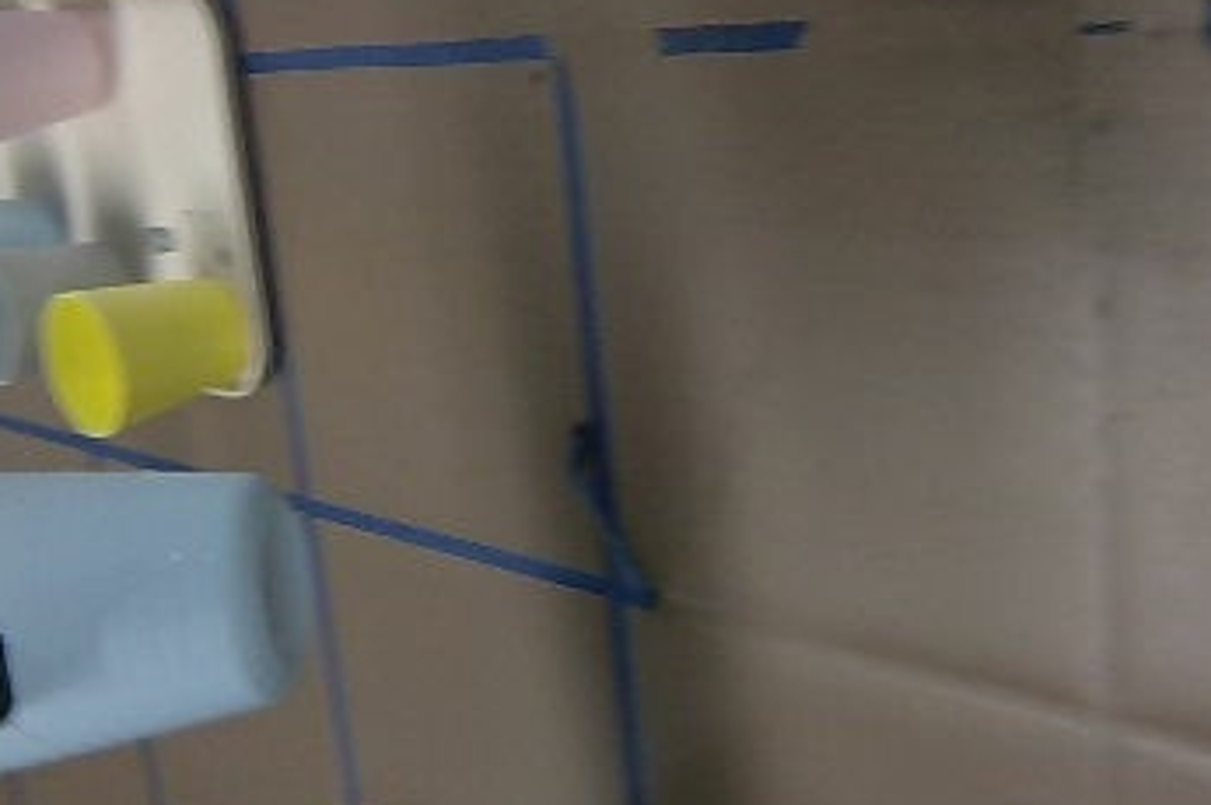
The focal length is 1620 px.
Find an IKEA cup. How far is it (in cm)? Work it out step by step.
Pixel: (141, 348)
Edge pixels: (48, 370), (249, 341)
Span in the image = sqrt((249 - 48)^2 + (370 - 341)^2) = 203 px
Physical span ≈ 10.5 cm
Distance = focal length * physical span / span in the image = 1620 * 10.5 / 203 = 83.8 cm
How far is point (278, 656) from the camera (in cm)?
38.4
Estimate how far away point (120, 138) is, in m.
0.91
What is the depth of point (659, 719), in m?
0.72
